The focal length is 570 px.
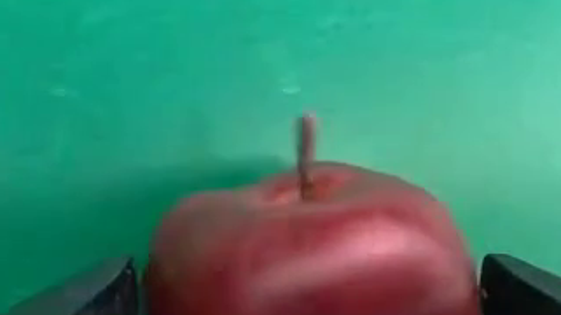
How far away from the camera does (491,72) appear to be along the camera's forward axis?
0.558 feet

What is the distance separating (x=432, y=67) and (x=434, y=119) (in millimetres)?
15

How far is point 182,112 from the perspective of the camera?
139 mm

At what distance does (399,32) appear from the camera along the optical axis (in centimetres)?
16.0

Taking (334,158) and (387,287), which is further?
(334,158)

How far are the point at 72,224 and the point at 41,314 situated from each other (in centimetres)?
5.6

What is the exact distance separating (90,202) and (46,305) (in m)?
0.054

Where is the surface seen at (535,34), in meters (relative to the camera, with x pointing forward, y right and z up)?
(0.176, 0.077, 0.037)

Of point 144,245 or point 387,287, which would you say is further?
point 144,245

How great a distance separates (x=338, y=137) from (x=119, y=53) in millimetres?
60

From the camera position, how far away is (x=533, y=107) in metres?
0.175

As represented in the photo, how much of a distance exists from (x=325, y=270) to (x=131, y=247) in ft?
0.205

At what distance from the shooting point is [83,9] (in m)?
0.131

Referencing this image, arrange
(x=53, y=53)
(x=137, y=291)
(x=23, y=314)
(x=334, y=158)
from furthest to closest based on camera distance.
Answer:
(x=334, y=158)
(x=53, y=53)
(x=137, y=291)
(x=23, y=314)

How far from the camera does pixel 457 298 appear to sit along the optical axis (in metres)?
0.096

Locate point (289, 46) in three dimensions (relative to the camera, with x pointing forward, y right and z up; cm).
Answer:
(14.9, 0.2, 2.9)

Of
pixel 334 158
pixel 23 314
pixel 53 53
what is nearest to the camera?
pixel 23 314

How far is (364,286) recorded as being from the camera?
89 millimetres

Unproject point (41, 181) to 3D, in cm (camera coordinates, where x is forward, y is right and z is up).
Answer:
(12.8, -5.5, -0.5)

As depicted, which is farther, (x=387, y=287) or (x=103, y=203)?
(x=103, y=203)

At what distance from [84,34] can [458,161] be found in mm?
107

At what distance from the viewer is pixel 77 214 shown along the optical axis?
0.130 metres

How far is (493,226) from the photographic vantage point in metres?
0.170
